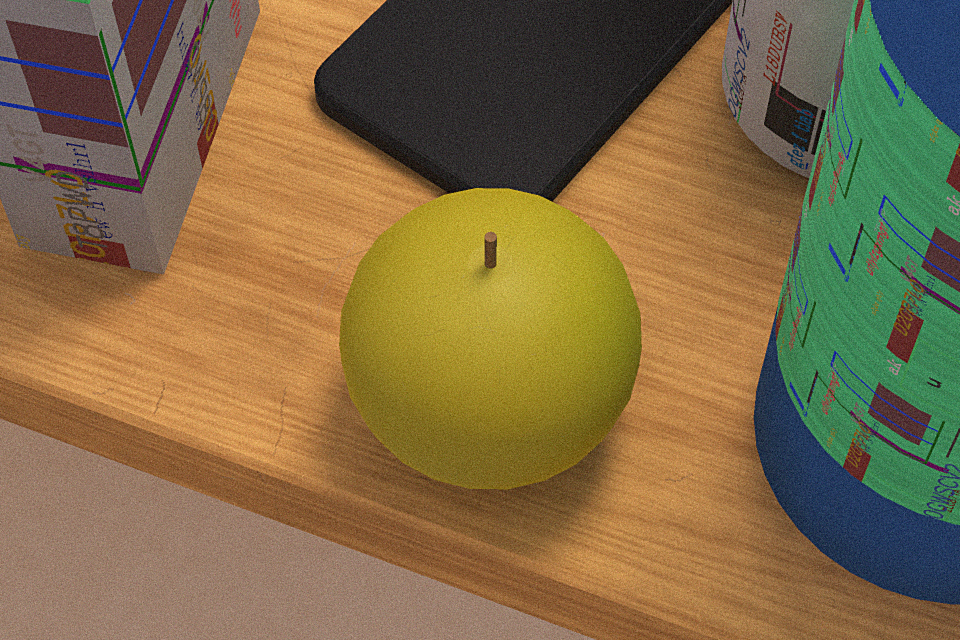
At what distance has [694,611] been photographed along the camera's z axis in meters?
0.419

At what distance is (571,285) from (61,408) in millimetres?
138

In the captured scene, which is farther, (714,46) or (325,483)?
(714,46)

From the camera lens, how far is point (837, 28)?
0.424m

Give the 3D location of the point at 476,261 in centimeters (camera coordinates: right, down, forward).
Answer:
(-0.1, -1.2, 39.4)

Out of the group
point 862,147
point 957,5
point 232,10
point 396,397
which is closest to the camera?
point 957,5

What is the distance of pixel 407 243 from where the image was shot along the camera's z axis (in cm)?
40.2

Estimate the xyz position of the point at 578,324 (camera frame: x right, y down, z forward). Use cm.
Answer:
(2.1, 0.1, 39.2)

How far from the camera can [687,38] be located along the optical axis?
0.494m

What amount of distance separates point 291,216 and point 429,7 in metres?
0.070

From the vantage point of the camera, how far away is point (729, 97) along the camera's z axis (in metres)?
0.482

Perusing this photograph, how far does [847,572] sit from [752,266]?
83 millimetres

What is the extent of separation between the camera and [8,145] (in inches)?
16.91

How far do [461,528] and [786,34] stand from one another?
13.7 centimetres

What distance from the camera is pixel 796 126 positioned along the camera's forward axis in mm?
459

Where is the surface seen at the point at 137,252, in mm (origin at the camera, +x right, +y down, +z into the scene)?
(-83, -16, 458)

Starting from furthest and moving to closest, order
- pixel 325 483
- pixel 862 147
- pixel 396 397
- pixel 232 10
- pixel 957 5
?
pixel 232 10 > pixel 325 483 > pixel 396 397 > pixel 862 147 > pixel 957 5

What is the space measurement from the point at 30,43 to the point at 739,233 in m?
0.181

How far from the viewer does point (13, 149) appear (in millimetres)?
431

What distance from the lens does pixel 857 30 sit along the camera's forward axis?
12.55 inches

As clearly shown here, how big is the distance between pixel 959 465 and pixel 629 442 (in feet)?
0.311

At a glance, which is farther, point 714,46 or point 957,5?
point 714,46

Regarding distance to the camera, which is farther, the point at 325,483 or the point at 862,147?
the point at 325,483
